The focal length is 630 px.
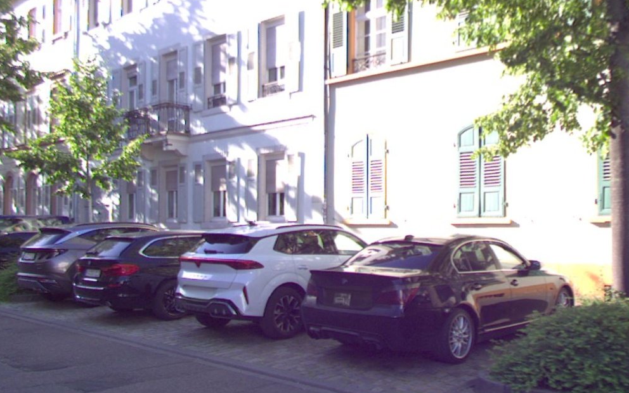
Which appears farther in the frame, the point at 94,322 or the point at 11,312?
the point at 11,312

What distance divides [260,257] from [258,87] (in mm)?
10878

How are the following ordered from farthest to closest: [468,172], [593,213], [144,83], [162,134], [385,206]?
[144,83]
[162,134]
[385,206]
[468,172]
[593,213]

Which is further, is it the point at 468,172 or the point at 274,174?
the point at 274,174

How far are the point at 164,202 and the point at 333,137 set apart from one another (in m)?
8.36

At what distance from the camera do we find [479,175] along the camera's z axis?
13367mm

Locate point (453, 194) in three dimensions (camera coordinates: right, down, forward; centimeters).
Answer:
(308, -5, 1380)

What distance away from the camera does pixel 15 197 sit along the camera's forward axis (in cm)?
3096

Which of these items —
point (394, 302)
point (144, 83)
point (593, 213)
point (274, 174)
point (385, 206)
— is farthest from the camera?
point (144, 83)

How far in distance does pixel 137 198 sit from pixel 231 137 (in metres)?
5.63

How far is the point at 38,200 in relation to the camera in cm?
2915

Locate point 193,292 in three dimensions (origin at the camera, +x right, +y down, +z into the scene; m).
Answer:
(-1.64, 1.28, 8.76)

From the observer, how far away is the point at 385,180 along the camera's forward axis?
49.8 feet

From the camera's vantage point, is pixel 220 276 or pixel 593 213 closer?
pixel 220 276

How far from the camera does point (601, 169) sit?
37.6 feet

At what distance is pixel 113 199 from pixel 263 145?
8.57 meters

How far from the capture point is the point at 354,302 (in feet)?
22.8

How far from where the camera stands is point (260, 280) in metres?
8.48

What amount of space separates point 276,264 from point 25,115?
25850mm

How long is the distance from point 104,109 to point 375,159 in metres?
6.79

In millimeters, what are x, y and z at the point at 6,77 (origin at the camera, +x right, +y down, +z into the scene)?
(-11849, -4442, 25571)

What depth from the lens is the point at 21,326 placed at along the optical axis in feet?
33.8

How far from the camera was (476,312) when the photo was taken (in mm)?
7253
